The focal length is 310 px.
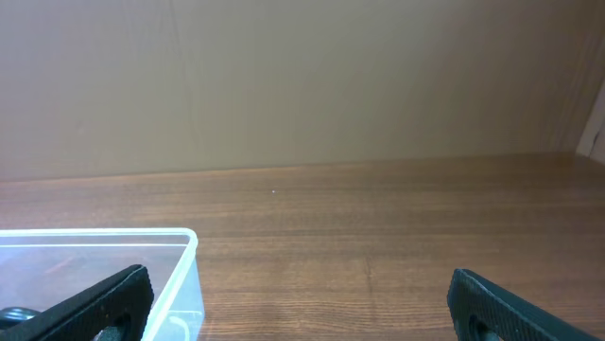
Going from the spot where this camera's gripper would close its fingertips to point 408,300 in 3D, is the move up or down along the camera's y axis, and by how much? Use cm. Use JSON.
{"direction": "down", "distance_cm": 10.1}

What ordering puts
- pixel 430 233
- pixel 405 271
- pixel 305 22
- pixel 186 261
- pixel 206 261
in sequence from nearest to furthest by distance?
1. pixel 186 261
2. pixel 405 271
3. pixel 206 261
4. pixel 430 233
5. pixel 305 22

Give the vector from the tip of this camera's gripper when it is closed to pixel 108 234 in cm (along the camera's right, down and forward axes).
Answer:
(-18.1, 2.7, 19.3)

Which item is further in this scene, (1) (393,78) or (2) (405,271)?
(1) (393,78)

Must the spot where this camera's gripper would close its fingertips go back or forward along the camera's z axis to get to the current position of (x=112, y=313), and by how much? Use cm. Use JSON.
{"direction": "back", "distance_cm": 1.9}

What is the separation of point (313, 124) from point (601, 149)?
55.2 centimetres

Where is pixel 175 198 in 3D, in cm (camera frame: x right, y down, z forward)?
(-22.1, 5.1, 54.3)

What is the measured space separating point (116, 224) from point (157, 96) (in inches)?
9.81

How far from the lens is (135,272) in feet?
0.28

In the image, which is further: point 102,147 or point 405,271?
point 102,147

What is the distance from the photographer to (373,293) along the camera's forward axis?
1.077ft

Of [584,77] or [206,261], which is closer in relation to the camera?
[206,261]

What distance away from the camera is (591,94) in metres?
0.58

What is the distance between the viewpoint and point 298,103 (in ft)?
1.93

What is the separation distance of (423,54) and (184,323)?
0.55 metres

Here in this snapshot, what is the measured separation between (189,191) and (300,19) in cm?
36.2

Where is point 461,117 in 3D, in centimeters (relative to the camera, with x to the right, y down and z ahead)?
(31.8, -10.1, 59.8)

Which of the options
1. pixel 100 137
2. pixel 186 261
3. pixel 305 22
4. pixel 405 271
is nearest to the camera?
pixel 186 261

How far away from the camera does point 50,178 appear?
0.66 m

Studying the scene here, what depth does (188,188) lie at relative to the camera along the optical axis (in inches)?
22.65

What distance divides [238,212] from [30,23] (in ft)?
1.60

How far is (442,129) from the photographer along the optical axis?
0.61 metres

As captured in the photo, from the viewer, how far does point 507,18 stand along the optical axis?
52.3cm

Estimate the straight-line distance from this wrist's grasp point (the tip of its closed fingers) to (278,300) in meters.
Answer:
0.26

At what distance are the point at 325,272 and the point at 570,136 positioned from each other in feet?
1.99

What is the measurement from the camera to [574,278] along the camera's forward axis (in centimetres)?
33.0

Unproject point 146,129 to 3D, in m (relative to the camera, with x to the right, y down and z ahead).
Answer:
(-0.307, -0.080, 0.610)
